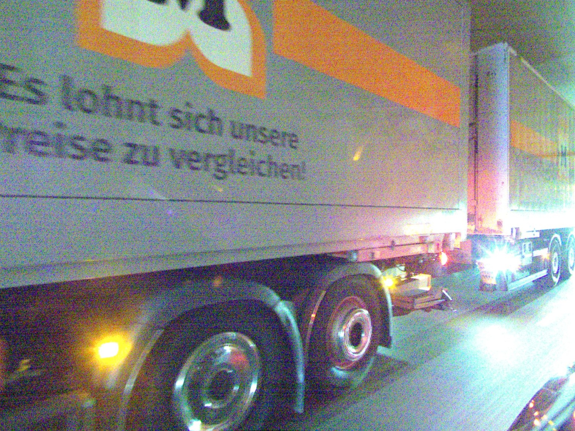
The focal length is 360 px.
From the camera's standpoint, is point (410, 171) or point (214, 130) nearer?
point (214, 130)

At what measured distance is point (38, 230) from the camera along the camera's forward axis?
136 centimetres

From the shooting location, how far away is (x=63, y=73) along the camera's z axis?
140 cm

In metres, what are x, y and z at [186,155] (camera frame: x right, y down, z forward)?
(-0.59, -0.33, 2.03)

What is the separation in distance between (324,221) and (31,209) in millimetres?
1793

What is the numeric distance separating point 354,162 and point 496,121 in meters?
3.91

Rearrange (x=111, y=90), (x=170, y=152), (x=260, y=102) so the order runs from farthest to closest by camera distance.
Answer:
(x=260, y=102) > (x=170, y=152) > (x=111, y=90)

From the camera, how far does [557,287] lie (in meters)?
7.50

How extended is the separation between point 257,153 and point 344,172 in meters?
0.85

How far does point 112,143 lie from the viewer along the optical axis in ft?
4.88

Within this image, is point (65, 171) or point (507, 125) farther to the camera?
point (507, 125)

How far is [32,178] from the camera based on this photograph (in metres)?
1.32

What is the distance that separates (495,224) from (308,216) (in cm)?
435

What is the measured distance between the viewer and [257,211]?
2123mm

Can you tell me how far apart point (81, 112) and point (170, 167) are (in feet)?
1.75

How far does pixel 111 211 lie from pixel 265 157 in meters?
1.04

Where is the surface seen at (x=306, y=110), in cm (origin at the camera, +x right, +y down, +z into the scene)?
(12, -69, 244)

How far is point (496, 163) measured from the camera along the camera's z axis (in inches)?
220

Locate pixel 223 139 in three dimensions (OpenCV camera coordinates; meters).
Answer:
(-0.34, -0.39, 1.89)

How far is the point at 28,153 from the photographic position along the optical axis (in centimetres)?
131

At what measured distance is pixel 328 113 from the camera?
2.61m

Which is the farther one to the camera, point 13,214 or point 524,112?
point 524,112

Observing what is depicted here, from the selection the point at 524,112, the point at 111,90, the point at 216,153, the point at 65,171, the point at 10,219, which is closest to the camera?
the point at 10,219
